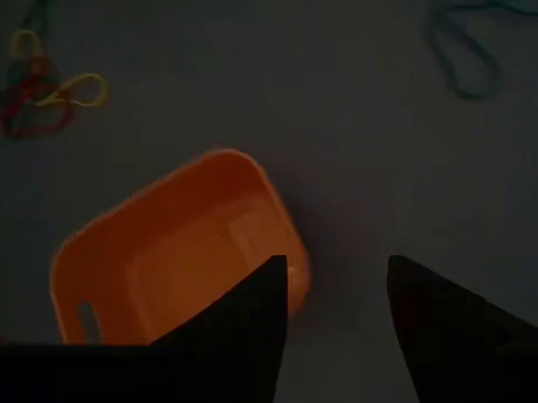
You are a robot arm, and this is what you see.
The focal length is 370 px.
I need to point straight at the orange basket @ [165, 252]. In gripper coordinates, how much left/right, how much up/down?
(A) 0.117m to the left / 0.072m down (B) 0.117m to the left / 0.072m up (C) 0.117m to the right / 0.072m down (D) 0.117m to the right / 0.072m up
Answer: A
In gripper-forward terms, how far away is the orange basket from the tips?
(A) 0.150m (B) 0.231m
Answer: A
